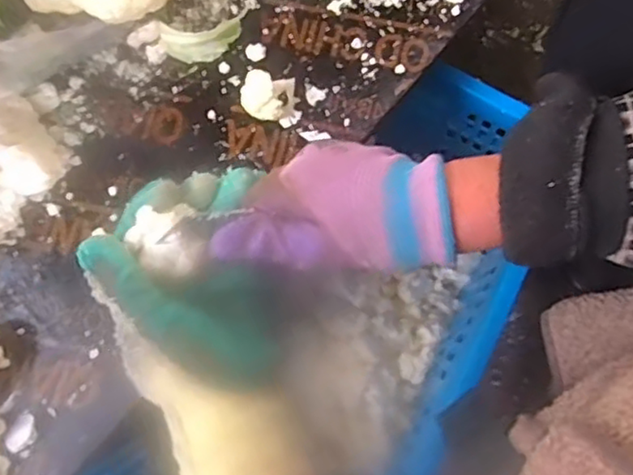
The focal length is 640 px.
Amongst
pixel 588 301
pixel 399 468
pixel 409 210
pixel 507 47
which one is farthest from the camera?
pixel 507 47

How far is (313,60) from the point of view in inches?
19.85

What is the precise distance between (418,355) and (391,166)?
353mm

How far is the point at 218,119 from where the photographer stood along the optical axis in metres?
0.505

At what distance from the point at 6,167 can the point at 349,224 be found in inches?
10.72

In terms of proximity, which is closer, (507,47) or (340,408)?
(340,408)

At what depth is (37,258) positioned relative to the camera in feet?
1.660

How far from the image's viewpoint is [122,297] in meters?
0.359

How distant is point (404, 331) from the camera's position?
0.713 meters

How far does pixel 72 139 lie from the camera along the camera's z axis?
20.12 inches

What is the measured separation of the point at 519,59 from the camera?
88.4 centimetres

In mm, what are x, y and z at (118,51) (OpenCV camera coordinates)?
(-160, -153, 521)

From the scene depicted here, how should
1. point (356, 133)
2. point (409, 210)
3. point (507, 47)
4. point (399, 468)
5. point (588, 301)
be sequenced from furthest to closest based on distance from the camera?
point (507, 47) → point (399, 468) → point (356, 133) → point (588, 301) → point (409, 210)

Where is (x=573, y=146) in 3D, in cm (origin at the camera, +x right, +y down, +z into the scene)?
(13.6, -4.8, 32.3)

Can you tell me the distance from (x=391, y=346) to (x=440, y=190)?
37.6cm

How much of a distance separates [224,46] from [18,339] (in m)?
0.260

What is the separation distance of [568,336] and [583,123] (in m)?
0.143

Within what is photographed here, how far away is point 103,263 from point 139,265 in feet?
0.060

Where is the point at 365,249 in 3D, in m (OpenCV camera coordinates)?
(0.028, 0.005, 0.353)

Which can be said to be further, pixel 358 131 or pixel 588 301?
pixel 358 131

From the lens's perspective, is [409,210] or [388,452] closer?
[409,210]

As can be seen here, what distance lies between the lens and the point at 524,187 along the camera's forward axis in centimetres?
32.6

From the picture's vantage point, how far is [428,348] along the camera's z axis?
67.9 centimetres
